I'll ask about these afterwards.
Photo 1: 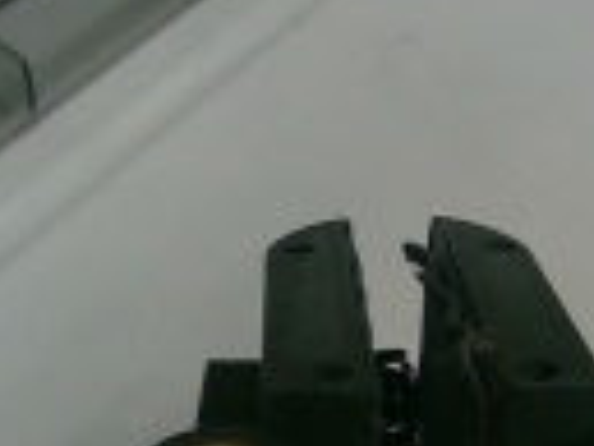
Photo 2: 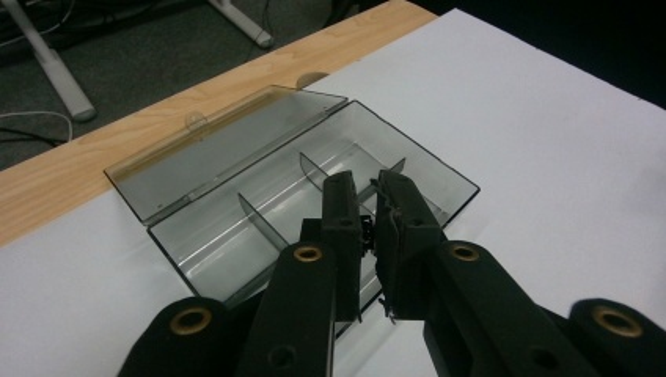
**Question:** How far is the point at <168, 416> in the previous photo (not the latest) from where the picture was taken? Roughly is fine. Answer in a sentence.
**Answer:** The camera is 196mm from the point at <168, 416> in the previous photo (not the latest).

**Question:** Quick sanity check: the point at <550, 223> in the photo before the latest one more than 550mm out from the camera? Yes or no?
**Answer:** no

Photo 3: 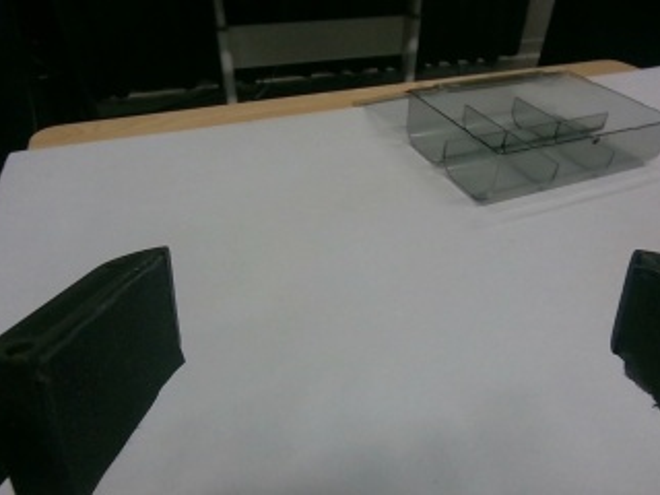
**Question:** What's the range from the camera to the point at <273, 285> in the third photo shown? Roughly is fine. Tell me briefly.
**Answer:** Its depth is about 267mm.

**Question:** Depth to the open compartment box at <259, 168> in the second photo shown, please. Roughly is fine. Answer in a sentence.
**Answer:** The camera is 248mm from the open compartment box at <259, 168> in the second photo shown.

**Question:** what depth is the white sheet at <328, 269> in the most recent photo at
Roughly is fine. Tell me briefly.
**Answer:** 277mm or so.

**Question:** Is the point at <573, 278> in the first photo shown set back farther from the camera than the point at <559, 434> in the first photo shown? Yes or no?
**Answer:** yes

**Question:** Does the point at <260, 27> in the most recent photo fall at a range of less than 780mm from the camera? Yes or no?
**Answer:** no

